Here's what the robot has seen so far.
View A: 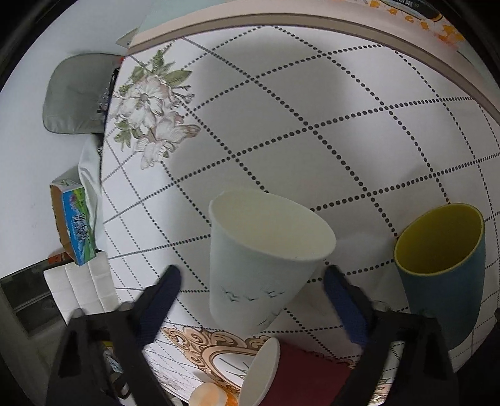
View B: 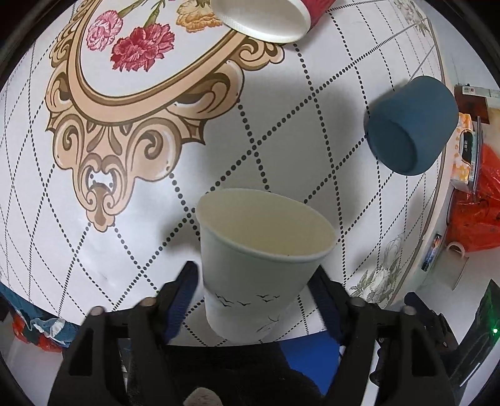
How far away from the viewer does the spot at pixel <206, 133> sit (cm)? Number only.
13.0
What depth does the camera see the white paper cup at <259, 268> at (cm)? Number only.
7.3
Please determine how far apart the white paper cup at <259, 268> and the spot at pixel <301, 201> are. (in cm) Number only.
10.6
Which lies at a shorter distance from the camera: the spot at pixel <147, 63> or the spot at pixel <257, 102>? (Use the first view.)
spot at pixel <257, 102>
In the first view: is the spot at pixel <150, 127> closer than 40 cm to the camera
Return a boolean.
true
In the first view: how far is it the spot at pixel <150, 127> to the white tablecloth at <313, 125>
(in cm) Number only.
17.4
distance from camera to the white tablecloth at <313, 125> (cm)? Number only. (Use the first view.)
12.9
